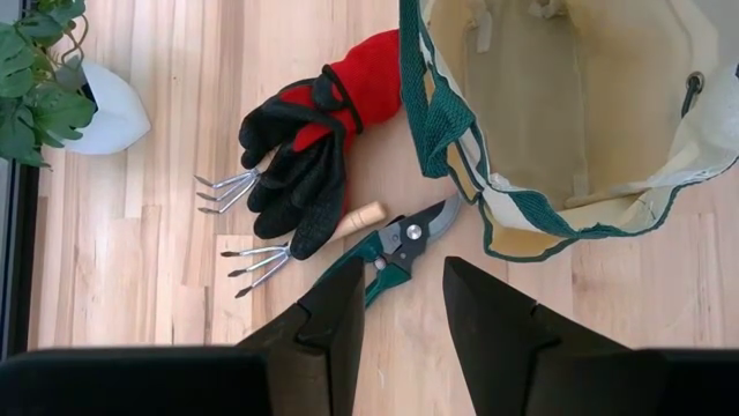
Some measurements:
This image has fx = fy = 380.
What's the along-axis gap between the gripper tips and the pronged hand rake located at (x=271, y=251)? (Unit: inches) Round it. 9 inches
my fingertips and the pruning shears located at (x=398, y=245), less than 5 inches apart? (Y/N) N
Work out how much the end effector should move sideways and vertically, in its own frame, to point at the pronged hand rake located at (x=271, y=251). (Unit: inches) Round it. Left: 4 inches and down: 4 inches
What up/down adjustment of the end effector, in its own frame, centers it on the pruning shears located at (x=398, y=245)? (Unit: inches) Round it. Down: 3 inches
